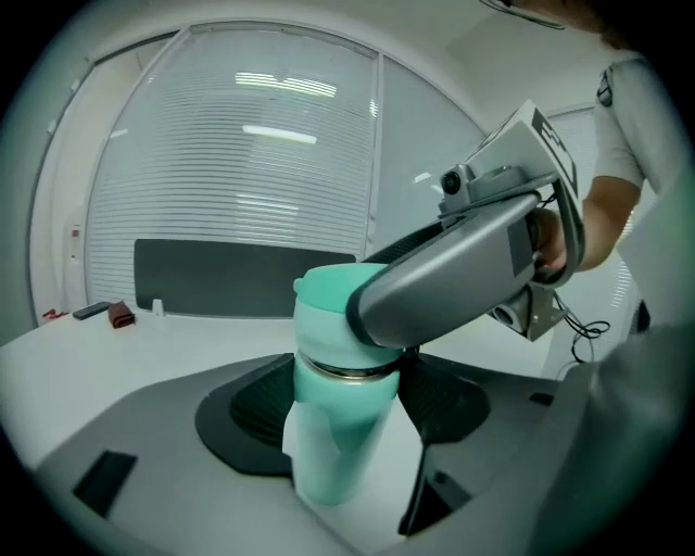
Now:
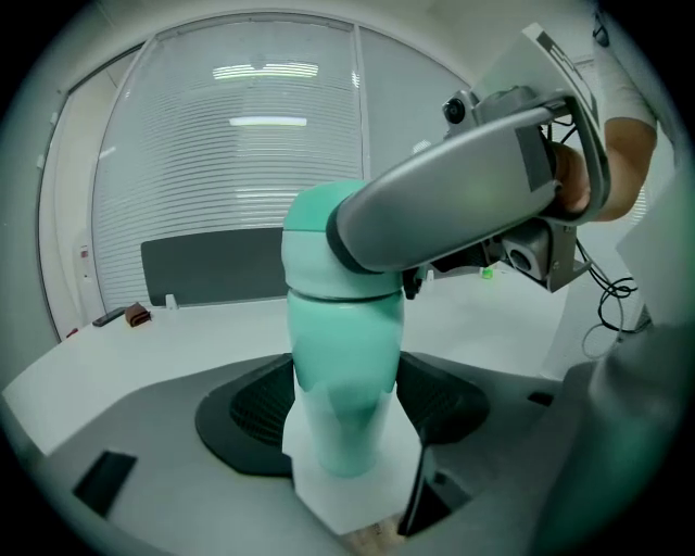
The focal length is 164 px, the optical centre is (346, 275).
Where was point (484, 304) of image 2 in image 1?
[475, 340]
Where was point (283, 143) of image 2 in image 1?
[296, 162]
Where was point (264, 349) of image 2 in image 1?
hidden
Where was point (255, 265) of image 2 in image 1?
[252, 282]
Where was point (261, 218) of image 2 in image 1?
[263, 234]
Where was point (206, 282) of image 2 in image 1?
[198, 293]
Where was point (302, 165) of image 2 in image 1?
[312, 186]
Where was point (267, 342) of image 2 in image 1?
hidden
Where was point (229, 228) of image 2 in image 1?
[229, 240]
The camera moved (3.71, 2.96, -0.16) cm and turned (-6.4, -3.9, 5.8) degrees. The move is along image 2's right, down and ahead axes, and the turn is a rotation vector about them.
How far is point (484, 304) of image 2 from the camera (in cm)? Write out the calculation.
Same point in image 1: (475, 340)
Lens distortion: too large to triangulate
Depth ≈ 48.3 cm
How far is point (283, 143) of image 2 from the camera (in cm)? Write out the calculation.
Same point in image 1: (296, 162)
Lens distortion: too large to triangulate
Depth ≈ 48.8 cm
